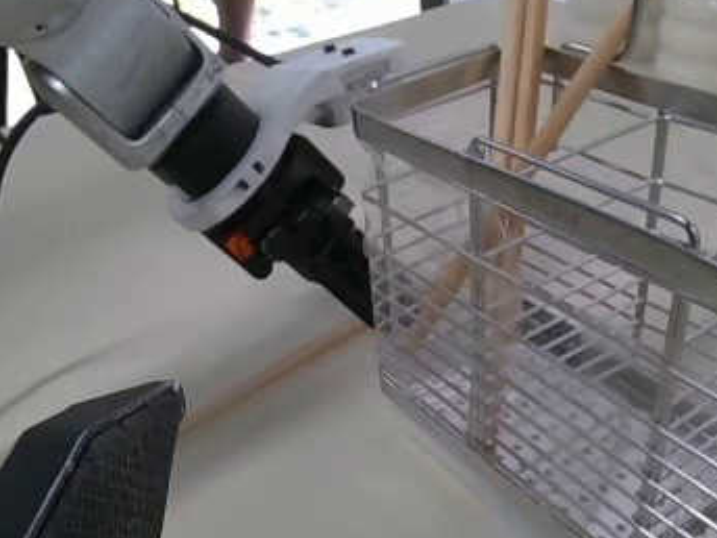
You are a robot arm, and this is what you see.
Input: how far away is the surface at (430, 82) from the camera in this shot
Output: ~11.5 inches
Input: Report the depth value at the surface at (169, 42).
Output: ~12.5 inches
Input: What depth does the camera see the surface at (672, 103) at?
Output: ~10.4 inches
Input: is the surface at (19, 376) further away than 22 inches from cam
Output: no
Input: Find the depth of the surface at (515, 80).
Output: ~12.6 inches
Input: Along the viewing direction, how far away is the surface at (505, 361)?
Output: ~11.1 inches
